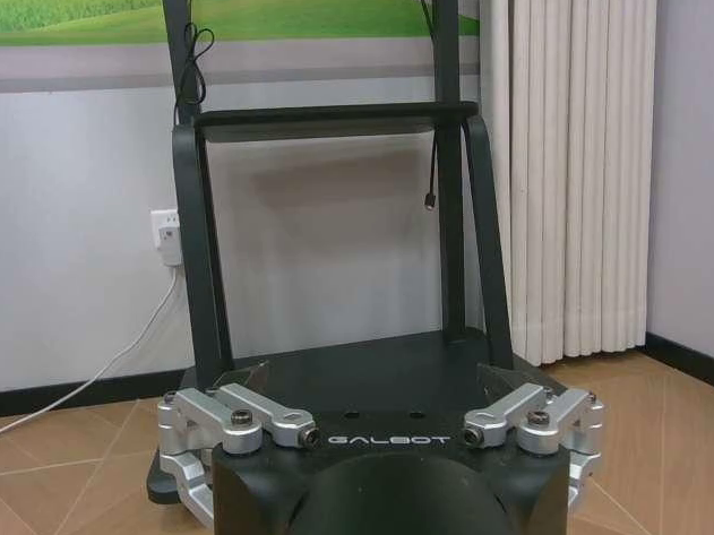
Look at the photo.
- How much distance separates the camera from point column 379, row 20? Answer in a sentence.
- The distance from the camera to point column 379, row 20 is 0.98 m.
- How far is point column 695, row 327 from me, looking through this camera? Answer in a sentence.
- Measured from the camera, point column 695, row 327 is 0.97 m away.
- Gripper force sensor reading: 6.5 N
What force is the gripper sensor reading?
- 6.5 N
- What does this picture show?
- It shows a robot gripper with silver fingers in front of a black stand, in a room with a pale wall, a curtain and a tan floor.
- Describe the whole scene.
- A black metal stand with a shelf and a wide base stands against a pale wall, with a cream pleated curtain to its right. A white cable runs from a wall socket on the left down towards the tan floor. In the foreground is a black gripper with silver jointed fingers on both sides.
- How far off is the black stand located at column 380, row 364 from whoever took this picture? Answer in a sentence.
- The black stand located at column 380, row 364 is at a depth of 0.93 m.
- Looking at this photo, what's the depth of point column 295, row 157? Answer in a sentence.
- The camera is separated from point column 295, row 157 by 1.00 m.
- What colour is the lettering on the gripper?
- White or light grey
